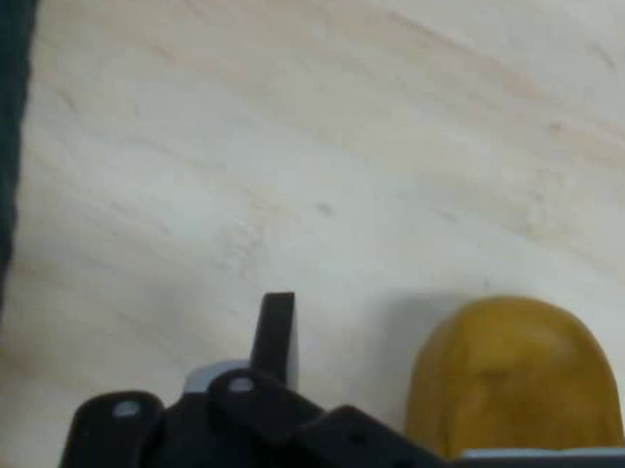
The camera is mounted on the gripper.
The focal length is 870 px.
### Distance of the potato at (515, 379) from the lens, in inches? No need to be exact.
8 inches, roughly.

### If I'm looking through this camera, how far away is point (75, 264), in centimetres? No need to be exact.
25 centimetres.

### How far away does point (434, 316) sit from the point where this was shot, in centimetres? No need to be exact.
Its depth is about 26 centimetres.

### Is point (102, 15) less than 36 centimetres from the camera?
yes

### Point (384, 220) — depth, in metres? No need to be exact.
Roughly 0.26 metres from the viewpoint.

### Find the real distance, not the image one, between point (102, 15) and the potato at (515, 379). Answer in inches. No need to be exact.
approx 6 inches

